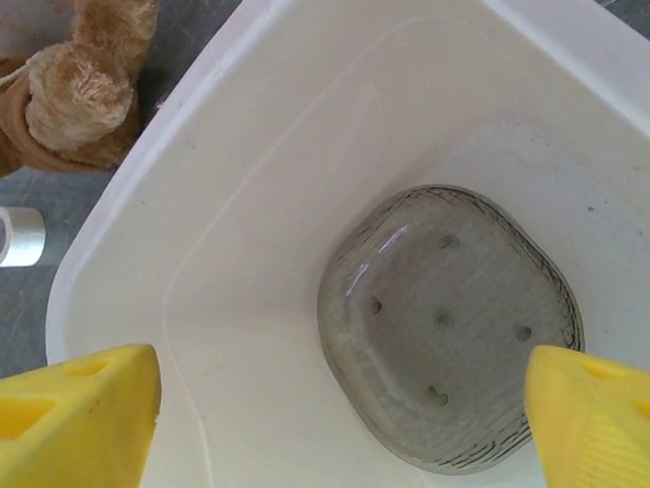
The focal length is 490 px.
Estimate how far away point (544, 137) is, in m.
0.274
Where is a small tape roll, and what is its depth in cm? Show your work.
Pixel: (14, 240)
Edges: (13, 207), (13, 266)
Size in pixels = 266 - 207 = 59 px
Real size ≈ 6.5 cm
Depth = focal length · real size / size in pixels = 490 · 6.5 / 59 = 54.0 cm
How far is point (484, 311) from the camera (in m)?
0.274
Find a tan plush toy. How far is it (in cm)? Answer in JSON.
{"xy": [58, 109], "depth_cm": 34.2}
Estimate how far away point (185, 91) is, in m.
0.173
